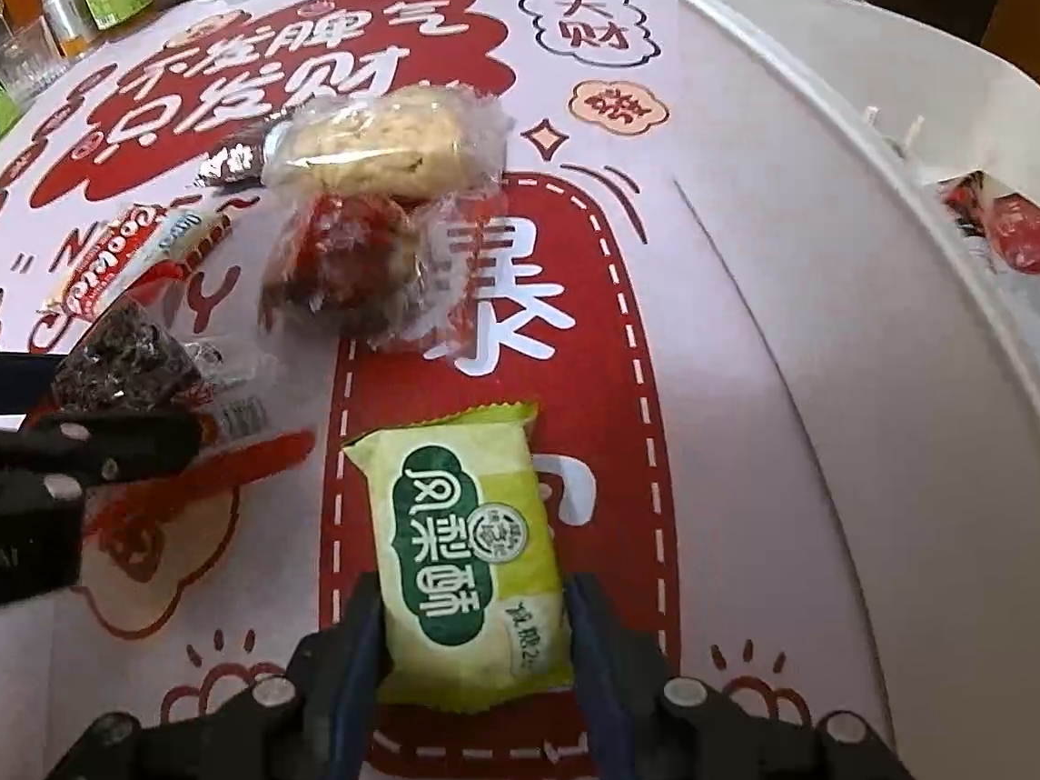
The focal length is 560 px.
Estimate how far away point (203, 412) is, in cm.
14.4
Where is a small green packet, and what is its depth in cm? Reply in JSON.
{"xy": [477, 634], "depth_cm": 11.3}
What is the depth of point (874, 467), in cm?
11.1
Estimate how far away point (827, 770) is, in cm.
5.8
